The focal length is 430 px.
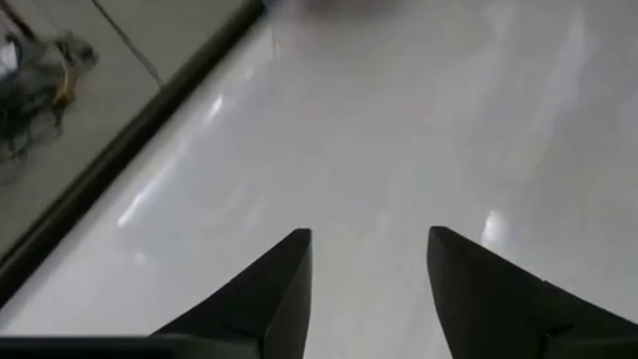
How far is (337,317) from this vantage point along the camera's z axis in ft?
0.790

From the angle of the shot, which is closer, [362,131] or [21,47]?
[362,131]

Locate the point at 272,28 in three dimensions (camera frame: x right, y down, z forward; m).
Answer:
(-0.051, -0.166, 0.471)

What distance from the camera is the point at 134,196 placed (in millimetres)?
353

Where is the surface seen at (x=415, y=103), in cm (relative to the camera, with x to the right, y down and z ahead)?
(7.6, -5.9, 33.4)

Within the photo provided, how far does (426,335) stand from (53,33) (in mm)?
3618

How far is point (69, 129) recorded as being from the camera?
2.321 meters

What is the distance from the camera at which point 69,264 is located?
32.5 centimetres

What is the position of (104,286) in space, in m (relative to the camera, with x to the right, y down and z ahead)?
(-0.149, 0.075, 0.301)

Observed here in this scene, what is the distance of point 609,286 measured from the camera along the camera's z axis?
21.0cm

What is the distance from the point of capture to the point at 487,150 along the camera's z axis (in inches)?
11.27

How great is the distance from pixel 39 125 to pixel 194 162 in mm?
2591

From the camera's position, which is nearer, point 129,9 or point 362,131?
point 362,131

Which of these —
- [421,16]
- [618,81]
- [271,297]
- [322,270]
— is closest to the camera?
[271,297]

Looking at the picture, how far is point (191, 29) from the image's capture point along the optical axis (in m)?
2.448

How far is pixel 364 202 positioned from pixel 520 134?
11.6cm

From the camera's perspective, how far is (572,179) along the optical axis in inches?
10.01

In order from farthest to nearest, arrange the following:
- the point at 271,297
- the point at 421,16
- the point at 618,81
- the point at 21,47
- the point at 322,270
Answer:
1. the point at 21,47
2. the point at 421,16
3. the point at 618,81
4. the point at 322,270
5. the point at 271,297

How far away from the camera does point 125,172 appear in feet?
1.239

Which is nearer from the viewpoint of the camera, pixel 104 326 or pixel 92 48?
pixel 104 326

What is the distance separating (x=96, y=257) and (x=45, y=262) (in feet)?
0.148

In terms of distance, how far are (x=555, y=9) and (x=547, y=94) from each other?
0.363 feet
